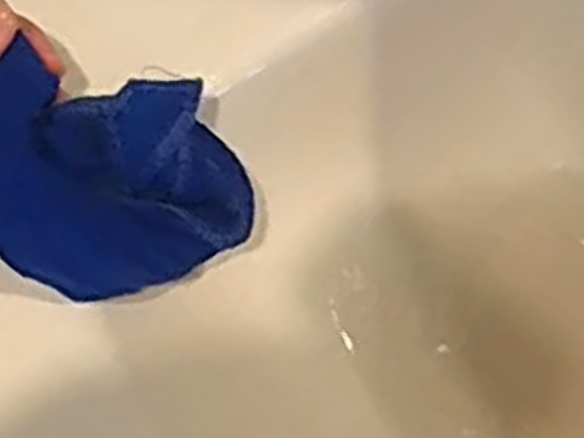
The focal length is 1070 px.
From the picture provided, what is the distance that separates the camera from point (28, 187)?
1.389 ft

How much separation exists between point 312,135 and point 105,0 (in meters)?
0.12

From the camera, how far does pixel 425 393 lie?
558 mm

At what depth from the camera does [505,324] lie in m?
0.58

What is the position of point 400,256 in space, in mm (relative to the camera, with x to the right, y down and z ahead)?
(59, 20, 574)

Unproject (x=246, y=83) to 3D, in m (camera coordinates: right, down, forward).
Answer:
(-0.021, -0.063, 0.496)

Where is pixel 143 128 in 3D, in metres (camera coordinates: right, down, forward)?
(-0.058, -0.036, 0.430)

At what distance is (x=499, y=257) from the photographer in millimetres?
590

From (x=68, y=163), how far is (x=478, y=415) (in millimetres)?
260

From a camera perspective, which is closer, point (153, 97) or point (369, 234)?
point (153, 97)

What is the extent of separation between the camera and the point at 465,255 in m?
0.58

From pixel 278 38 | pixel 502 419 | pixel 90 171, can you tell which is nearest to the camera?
pixel 90 171

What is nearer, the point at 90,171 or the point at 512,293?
the point at 90,171

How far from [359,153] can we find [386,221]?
0.04m

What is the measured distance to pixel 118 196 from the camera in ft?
1.42

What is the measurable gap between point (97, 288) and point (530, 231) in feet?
0.85

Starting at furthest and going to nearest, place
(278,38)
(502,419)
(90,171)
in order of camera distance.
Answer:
(502,419) → (278,38) → (90,171)

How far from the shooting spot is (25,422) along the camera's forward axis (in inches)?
17.69

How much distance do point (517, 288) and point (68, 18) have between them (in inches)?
10.93

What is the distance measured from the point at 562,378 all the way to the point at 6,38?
1.111 feet

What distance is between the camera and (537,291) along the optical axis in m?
0.59

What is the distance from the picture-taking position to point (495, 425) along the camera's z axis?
55.9 centimetres
